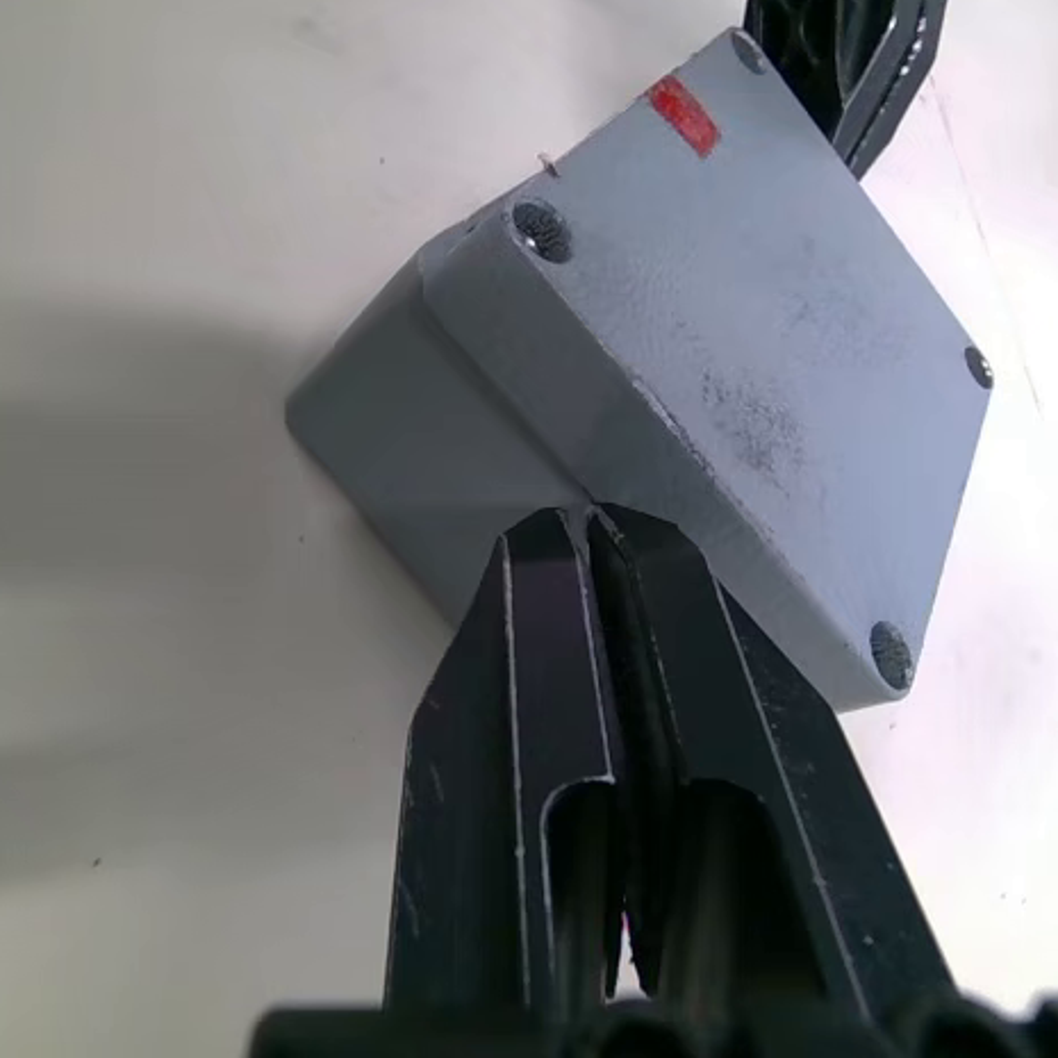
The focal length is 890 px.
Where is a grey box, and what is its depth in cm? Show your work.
Position in the image: (736, 362)
Edges: (496, 201), (868, 701)
Size in pixels = √((868 − 496)² + (701 − 201)²) = 623 px
True size ≈ 7.1 cm
Depth = focal length × true size ÷ size in pixels = 890 × 7.1 ÷ 623 = 10.1 cm
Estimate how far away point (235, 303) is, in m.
0.124
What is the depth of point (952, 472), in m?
0.128
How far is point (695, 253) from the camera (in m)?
0.108
